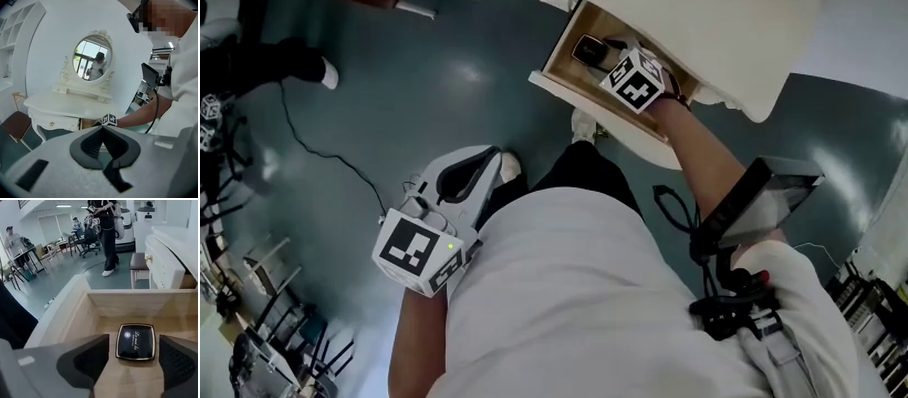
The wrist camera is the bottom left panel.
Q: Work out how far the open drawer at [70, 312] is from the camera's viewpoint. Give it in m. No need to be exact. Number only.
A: 0.15
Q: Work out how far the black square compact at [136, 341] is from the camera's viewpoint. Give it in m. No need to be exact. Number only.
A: 0.14
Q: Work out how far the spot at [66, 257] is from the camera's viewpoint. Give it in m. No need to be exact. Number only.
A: 3.08
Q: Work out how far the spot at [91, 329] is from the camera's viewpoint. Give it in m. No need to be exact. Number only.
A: 0.19
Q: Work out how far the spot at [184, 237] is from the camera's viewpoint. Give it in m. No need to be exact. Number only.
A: 0.15
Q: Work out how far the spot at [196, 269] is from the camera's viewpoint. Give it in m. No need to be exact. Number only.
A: 0.07
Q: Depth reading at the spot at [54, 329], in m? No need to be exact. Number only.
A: 0.13
